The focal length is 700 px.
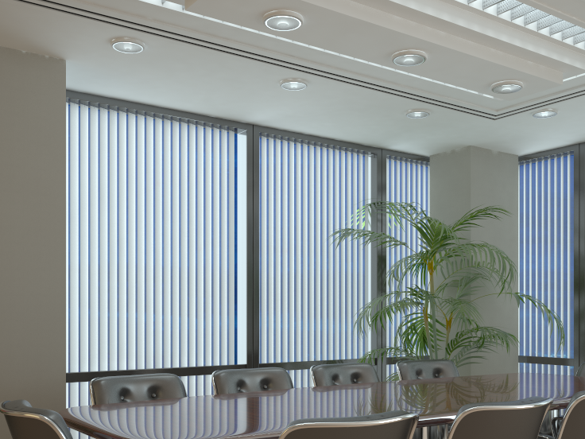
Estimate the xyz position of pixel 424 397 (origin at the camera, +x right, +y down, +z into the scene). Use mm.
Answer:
(793, 1059, 4080)

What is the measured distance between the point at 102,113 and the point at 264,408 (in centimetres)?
341

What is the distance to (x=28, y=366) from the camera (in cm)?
475

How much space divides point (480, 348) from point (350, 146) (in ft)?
8.11

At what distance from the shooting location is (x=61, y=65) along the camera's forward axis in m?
5.17

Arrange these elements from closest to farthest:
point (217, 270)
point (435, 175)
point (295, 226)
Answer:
point (217, 270)
point (295, 226)
point (435, 175)

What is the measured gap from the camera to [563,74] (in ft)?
16.6

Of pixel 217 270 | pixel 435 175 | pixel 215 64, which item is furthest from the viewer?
pixel 435 175

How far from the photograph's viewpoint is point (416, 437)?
4015 mm

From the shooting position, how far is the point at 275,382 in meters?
4.99

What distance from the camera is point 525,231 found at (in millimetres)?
8047

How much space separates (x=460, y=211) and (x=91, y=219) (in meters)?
3.85

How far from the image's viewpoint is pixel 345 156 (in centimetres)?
761

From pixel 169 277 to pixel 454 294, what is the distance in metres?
3.13

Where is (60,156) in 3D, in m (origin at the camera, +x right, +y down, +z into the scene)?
(-1.62, -0.43, 5.07)

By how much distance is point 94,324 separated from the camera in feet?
19.1

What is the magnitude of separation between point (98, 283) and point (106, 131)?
4.19 feet

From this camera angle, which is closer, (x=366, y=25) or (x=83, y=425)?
(x=83, y=425)

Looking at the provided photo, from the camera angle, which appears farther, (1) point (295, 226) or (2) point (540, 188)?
(2) point (540, 188)

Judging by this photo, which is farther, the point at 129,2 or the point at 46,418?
the point at 129,2

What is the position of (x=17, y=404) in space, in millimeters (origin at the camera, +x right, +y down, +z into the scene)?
(-1197, 803, 3011)

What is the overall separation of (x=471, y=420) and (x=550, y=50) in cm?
284

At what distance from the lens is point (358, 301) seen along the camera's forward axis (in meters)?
7.50
